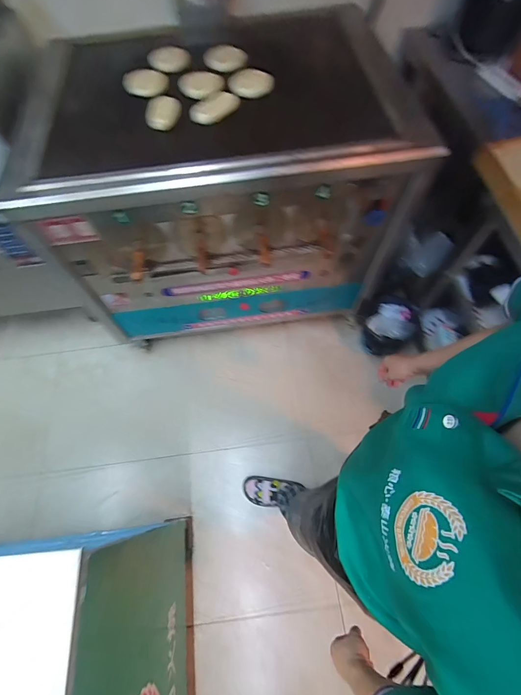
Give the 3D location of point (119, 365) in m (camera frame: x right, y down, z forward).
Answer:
(-0.701, 0.090, 1.521)

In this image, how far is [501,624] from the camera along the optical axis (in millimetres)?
160

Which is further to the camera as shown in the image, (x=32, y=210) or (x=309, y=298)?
(x=309, y=298)

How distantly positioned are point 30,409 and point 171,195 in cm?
133.7

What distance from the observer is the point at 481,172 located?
2.957ft

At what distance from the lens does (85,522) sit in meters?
1.255

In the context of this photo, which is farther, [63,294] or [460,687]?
[63,294]

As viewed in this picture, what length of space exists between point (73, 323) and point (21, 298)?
0.926ft

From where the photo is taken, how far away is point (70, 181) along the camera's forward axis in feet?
2.604

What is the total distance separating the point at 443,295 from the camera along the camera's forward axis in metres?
1.406

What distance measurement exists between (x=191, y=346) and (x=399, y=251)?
39.61 inches

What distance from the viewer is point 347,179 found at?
0.851 metres

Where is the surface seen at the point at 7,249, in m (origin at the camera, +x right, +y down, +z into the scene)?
(-0.930, -0.358, 1.109)

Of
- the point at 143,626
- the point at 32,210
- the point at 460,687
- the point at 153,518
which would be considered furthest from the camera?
the point at 153,518

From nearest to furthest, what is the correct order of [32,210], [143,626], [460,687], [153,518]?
[460,687]
[32,210]
[143,626]
[153,518]

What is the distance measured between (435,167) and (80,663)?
5.707 ft

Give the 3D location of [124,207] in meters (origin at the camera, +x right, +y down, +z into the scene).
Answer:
(-0.370, -0.381, 0.835)

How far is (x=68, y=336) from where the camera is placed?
1602 millimetres

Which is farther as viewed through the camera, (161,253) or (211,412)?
(211,412)

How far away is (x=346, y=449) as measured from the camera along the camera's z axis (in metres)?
1.351

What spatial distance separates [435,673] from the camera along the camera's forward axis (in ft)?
0.572

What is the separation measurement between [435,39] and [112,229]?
1.277 metres

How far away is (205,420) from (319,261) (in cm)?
86.0
